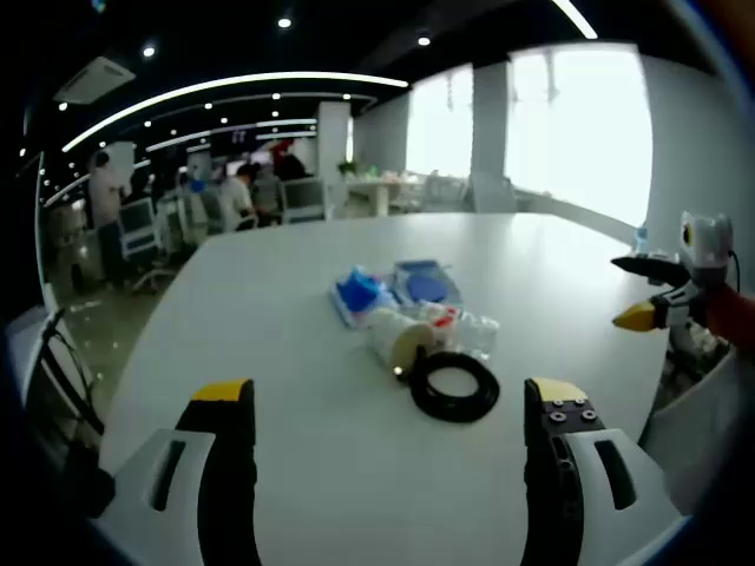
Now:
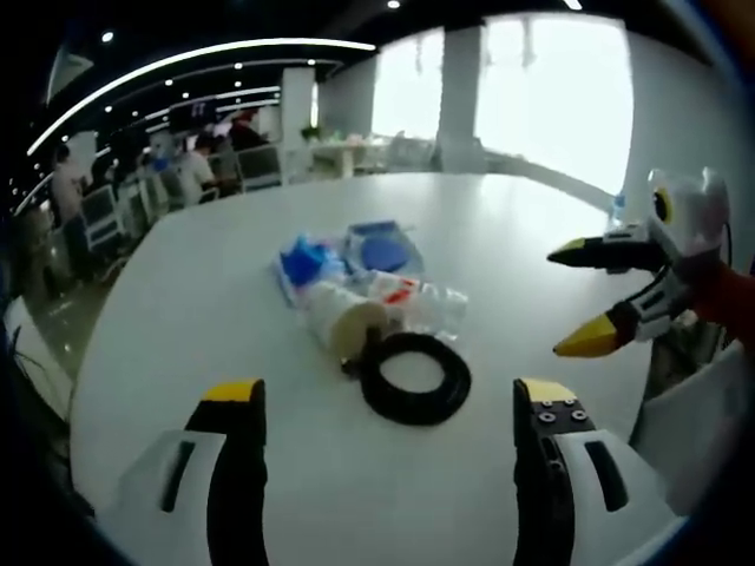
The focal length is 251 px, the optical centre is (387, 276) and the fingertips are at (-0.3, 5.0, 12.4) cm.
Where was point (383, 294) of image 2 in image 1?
[432, 319]
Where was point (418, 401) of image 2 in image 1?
[457, 403]
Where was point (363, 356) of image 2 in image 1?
[414, 369]
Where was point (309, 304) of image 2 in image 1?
[369, 326]
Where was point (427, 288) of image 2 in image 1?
[466, 316]
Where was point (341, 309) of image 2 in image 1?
[399, 330]
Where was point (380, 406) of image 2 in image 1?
[426, 407]
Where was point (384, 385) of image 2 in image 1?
[430, 391]
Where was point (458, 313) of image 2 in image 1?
[490, 336]
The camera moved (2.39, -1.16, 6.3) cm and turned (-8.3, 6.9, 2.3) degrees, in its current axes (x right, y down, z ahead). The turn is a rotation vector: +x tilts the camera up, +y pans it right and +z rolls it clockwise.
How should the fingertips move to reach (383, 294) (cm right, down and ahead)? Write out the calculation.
Same point in image 1: (432, 319)
Lens distortion: small
Without the rotation = (432, 319) rotated by (8.3, -6.9, -2.3) degrees = (402, 281)
Parallax in x = 402 − 383 = 19 px
Pixels from centre = 402 − 387 = 15 px
Depth = (focal length × move right − pixels from centre × move ahead) ÷ parallax = (251 × 2.39 − 15 × 6.3) ÷ 19 = (599.89 − 94.5) ÷ 19 = 505.39 ÷ 19 = 26.6 cm
Right of the camera = (x − centre x) × depth ÷ focal length = (383 − 387) × 26.6 ÷ 251 = -0.4 cm
Down from the camera = (y − centre y) × depth ÷ focal length = (294 − 276) × 26.6 ÷ 251 = 1.9 cm
Offset = (right, down, depth) − fingertips = (-0.4, 1.9, 26.6) − (-0.3, 5.0, 12.4) = (-0.1, -3.1, 14.2) cm
Between the fingers? no
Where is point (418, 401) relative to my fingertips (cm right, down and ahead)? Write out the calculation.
Same point in image 1: (457, 403)
Lens distortion: too large to triangulate
Depth ≈ 20.7 cm
Right of the camera ≈ 2.7 cm
Down from the camera ≈ 11.4 cm
Offset = (right, down, depth) − fingertips = (2.7, 11.4, 20.7) − (-0.3, 5.0, 12.4) = (3.0, 6.4, 8.3) cm
Between the fingers? no
